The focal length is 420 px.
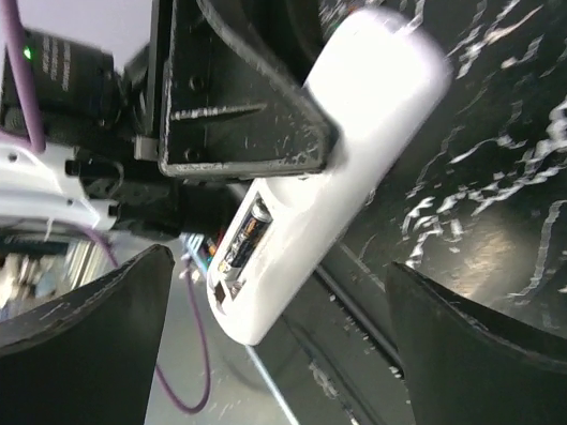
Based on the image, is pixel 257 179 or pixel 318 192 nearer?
pixel 318 192

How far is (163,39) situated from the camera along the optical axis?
7.30 inches

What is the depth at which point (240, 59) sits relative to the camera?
16.1 cm

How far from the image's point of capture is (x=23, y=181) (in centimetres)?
30.4

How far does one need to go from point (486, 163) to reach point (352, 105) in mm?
223

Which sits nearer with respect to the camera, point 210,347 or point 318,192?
point 318,192

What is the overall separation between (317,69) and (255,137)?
3.2cm

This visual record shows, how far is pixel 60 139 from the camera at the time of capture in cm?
23.7

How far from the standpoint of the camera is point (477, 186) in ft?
1.02

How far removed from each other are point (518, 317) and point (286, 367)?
0.749 feet

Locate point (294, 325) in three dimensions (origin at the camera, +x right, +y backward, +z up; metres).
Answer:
(0.011, -0.425, -0.116)

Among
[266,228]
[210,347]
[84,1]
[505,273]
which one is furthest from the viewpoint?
[84,1]

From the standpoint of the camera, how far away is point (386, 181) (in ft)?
1.22

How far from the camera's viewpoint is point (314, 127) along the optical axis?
12.5 cm

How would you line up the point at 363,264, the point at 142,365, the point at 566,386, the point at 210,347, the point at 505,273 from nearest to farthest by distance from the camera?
the point at 566,386, the point at 142,365, the point at 505,273, the point at 363,264, the point at 210,347

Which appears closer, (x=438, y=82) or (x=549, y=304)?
(x=438, y=82)

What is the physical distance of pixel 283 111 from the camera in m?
0.14

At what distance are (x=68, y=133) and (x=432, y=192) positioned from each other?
26.3 cm

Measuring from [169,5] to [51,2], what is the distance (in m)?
0.51

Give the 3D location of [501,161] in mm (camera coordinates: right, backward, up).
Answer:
(157, -302, 37)

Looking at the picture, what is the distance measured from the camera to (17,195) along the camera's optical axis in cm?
36.0

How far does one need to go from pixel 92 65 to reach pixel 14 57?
0.132ft

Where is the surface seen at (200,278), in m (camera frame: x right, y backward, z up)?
(-0.111, -0.560, -0.089)
